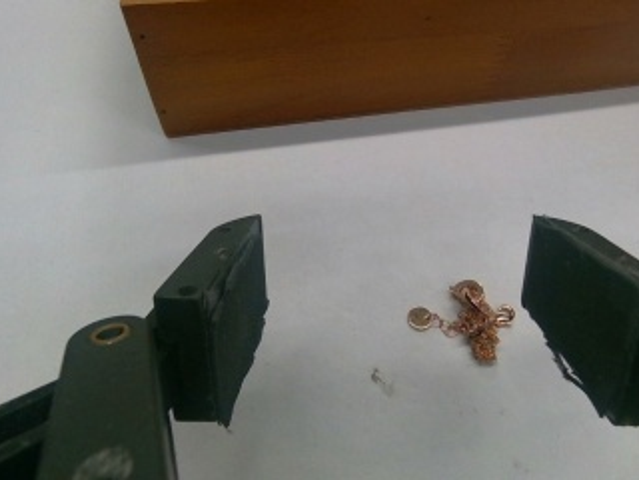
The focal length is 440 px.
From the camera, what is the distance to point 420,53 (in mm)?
162

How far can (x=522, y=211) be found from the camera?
151 millimetres

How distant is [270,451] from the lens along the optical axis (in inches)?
4.06

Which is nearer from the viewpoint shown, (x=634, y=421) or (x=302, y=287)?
(x=634, y=421)

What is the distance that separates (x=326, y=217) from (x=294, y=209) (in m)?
0.011

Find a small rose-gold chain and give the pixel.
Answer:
(468, 321)

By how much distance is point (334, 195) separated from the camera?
0.506ft

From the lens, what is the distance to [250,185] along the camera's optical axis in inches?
6.17

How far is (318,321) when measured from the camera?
0.407 feet

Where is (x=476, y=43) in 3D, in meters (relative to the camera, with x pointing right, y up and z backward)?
(0.061, 0.076, -0.163)

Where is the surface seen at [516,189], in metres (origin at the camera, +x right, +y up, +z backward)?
(0.074, 0.019, -0.157)

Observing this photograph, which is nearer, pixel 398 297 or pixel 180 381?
pixel 180 381

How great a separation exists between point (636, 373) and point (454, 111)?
14.5 cm

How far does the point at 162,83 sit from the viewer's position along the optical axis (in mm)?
152

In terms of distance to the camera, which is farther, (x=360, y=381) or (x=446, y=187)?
(x=446, y=187)

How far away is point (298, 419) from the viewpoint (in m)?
0.108

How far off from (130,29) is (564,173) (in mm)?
160
